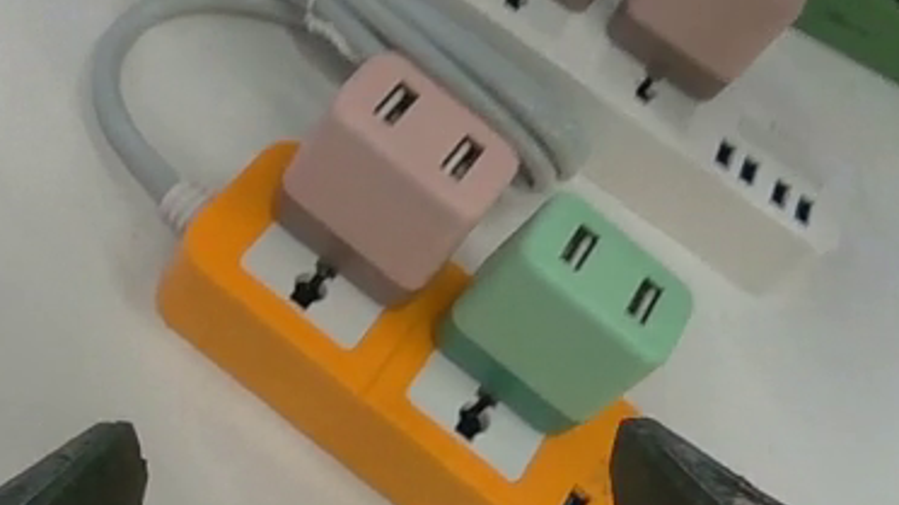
- Which is horizontally closer to the left edge of the image, the green plug @ [566, 320] or the white power strip @ [702, 170]?
Options: the green plug | the white power strip
- the green plug
- In which direction, rightward or leftward from the camera, would a sideways sweep of the green plug @ [566, 320] bring it into contact with the white power strip @ [702, 170]?
Options: leftward | rightward
- rightward
